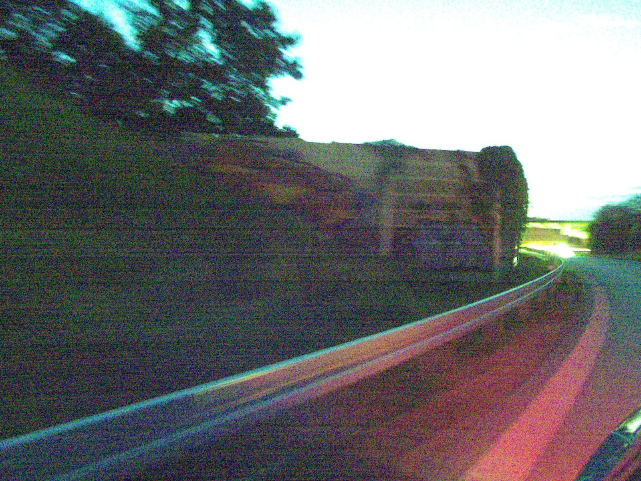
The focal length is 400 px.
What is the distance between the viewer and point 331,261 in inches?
279

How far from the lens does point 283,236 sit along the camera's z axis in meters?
8.89

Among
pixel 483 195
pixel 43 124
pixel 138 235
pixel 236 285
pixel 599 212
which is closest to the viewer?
pixel 236 285

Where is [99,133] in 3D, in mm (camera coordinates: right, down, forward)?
(-5465, -2538, 9598)

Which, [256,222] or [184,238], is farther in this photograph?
[256,222]

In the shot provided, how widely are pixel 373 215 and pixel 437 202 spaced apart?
2257 millimetres

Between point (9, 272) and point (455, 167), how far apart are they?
12.2 metres

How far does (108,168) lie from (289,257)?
3512mm

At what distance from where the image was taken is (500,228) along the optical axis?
44.9 ft

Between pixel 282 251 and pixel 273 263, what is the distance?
102 cm

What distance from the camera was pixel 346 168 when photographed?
12335 mm

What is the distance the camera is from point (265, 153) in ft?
38.4

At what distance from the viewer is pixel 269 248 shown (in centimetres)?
700

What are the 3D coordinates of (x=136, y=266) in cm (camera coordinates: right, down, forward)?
(-259, 36, 552)

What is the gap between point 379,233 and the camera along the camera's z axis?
1270 cm

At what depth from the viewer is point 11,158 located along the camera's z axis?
6617 mm

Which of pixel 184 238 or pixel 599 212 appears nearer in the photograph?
pixel 184 238

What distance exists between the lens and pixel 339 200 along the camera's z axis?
1234 centimetres

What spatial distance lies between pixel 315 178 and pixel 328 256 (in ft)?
14.1

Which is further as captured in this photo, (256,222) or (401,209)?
(401,209)

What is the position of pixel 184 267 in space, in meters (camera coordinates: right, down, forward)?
(-1.87, 0.36, 5.41)

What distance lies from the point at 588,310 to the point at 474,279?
15.9ft

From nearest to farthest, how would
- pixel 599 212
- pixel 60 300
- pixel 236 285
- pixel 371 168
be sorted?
pixel 60 300, pixel 236 285, pixel 371 168, pixel 599 212
